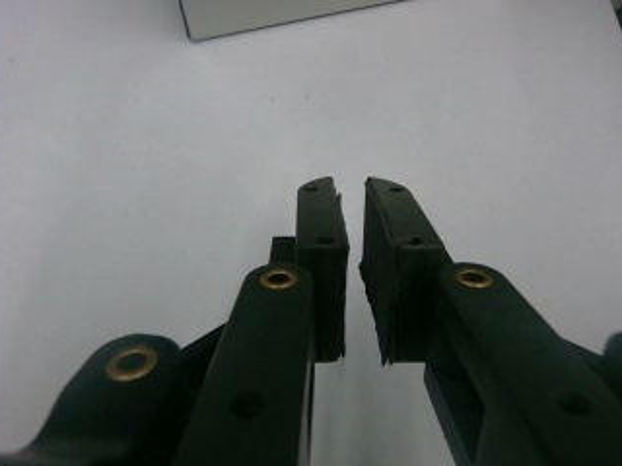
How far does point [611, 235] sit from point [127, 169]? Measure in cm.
17.1
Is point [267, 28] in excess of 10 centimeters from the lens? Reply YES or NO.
YES
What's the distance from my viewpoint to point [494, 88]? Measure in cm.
17.4
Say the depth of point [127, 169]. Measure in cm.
14.7
